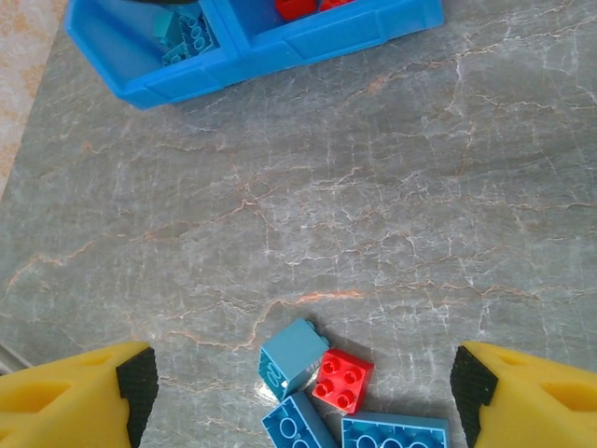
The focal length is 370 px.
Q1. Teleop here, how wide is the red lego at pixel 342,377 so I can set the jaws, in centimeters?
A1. roughly 3.4 cm

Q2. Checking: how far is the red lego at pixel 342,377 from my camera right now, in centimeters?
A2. roughly 24.0 cm

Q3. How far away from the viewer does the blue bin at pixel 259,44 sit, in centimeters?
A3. roughly 28.7 cm

